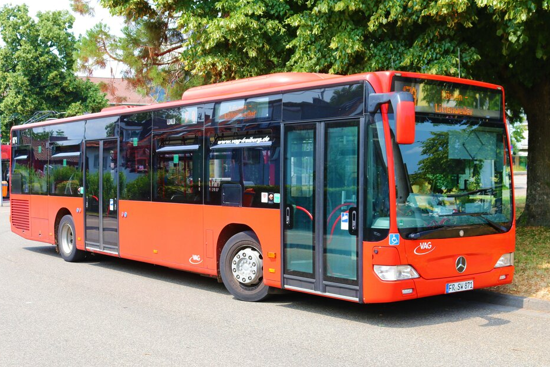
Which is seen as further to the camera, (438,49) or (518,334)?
(438,49)

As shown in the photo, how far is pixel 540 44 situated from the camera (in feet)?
39.3

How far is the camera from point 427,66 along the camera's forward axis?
12550 millimetres

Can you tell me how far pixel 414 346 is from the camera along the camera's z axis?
22.7 feet

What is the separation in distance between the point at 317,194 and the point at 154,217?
394cm

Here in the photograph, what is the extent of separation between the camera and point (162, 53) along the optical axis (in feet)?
74.9

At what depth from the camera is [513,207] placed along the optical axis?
881 cm

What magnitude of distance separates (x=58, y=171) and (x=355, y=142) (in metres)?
8.53

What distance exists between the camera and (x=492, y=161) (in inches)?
337

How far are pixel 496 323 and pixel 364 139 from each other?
2628mm

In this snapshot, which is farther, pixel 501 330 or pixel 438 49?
pixel 438 49

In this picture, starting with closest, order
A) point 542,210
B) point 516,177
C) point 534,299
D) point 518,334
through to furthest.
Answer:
1. point 518,334
2. point 534,299
3. point 542,210
4. point 516,177

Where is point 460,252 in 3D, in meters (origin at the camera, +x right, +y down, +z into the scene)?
(2.20, 0.82, 8.12)

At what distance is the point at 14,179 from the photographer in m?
16.4

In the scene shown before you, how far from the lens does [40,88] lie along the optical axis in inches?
1770

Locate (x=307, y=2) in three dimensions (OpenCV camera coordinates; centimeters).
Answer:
(65, -360, 1365)

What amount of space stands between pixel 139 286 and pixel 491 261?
5471 mm

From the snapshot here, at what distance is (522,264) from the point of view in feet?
36.2

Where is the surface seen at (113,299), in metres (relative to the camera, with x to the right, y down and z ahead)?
(-2.27, 1.64, 9.64)

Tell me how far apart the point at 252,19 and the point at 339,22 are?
199 cm

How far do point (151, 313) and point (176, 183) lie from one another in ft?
8.77

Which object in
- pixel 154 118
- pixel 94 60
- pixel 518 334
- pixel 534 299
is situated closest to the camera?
pixel 518 334

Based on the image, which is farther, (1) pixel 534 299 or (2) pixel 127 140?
(2) pixel 127 140
